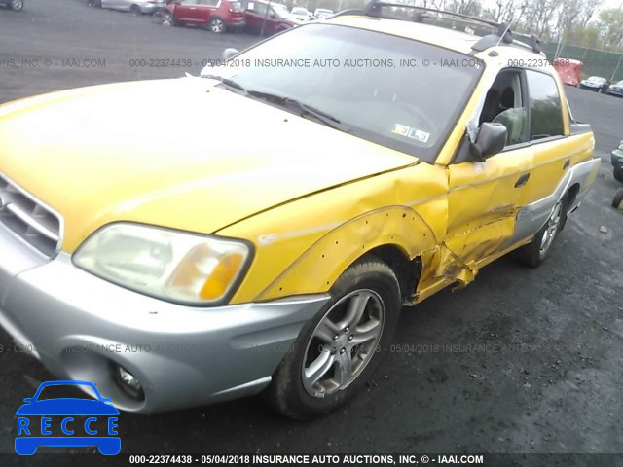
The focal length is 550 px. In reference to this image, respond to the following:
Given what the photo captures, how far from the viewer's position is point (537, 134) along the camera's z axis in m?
3.85

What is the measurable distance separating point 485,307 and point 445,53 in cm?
183

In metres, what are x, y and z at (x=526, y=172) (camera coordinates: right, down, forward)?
(1.39, -0.39, 3.56)

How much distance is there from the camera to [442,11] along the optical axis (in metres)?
4.04

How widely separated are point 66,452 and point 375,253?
155cm

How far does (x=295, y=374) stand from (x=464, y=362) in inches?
56.5

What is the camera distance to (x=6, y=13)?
17281 mm

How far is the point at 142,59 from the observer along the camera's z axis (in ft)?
40.4

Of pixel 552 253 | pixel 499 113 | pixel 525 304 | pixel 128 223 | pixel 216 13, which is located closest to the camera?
pixel 128 223

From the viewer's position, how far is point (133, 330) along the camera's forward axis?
1820mm

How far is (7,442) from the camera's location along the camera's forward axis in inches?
87.0

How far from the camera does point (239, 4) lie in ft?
72.4

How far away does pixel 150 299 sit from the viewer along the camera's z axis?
6.21 ft

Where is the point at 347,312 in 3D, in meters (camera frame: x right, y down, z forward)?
(0.16, 0.37, 2.54)

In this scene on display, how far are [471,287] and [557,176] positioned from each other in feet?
3.46

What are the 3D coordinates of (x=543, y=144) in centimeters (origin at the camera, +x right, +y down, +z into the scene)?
(163, -63, 386)

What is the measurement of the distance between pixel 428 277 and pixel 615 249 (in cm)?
370

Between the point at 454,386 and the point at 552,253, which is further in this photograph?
the point at 552,253

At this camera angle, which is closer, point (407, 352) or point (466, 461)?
point (466, 461)

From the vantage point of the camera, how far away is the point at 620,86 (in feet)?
97.2

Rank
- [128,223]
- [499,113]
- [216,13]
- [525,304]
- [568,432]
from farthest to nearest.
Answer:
[216,13]
[525,304]
[499,113]
[568,432]
[128,223]

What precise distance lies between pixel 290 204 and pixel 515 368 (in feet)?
6.58

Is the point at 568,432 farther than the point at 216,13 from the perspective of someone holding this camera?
No
